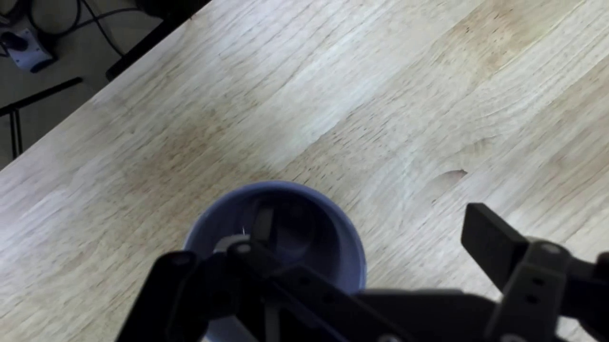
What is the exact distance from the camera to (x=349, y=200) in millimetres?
288

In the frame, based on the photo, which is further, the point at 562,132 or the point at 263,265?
the point at 562,132

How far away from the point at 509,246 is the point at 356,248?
6.2 cm

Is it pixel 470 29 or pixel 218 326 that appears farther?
pixel 470 29

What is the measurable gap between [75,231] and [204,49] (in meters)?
0.18

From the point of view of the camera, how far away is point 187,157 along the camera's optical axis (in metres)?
0.28

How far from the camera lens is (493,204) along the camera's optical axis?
29.7 cm

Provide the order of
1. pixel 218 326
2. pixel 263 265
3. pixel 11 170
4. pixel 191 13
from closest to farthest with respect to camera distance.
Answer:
pixel 263 265, pixel 218 326, pixel 11 170, pixel 191 13

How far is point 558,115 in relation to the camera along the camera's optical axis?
0.978 feet

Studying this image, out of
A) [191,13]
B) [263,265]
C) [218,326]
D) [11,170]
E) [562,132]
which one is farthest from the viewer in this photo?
[191,13]

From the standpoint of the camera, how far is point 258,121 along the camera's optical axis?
0.924 feet

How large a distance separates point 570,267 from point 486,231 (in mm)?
32

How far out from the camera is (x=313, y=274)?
0.10 metres

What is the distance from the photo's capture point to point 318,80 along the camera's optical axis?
0.28 metres

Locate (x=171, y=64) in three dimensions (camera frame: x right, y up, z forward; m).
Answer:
(-0.106, 0.086, 0.276)

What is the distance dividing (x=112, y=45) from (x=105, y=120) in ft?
2.64

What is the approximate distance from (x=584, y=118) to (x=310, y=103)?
235 mm

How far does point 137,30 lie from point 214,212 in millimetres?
963

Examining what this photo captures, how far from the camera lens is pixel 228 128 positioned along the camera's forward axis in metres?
0.28

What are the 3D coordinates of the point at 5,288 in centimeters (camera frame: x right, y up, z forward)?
(-23.4, -9.1, 27.3)

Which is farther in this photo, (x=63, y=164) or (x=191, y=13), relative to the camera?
(x=191, y=13)

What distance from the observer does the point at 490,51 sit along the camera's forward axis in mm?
292

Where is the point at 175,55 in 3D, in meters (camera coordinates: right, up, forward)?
(-0.103, 0.093, 0.276)
